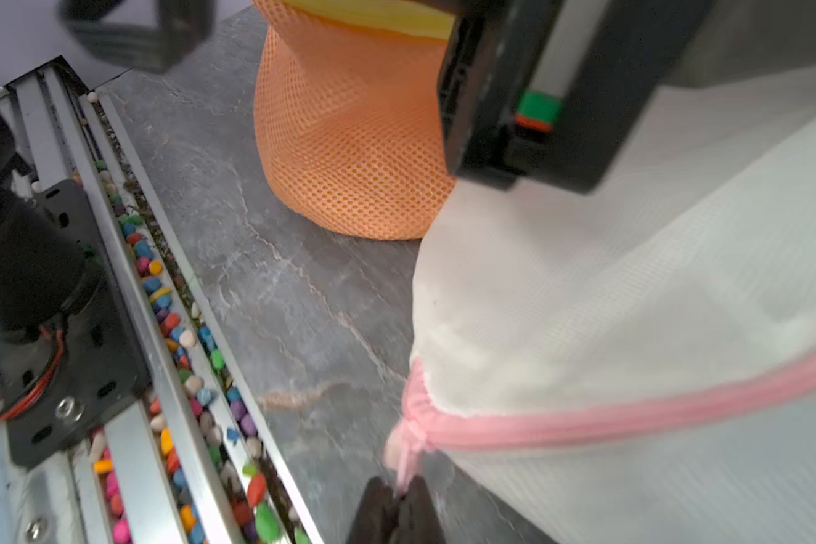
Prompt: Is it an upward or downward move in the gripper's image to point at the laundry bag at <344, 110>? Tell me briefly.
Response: Looks like up.

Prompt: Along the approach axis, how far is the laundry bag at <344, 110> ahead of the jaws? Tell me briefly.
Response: 12.1 cm from the fingertips.

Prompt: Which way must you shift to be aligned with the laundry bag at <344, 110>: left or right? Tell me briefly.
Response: Easy: left.

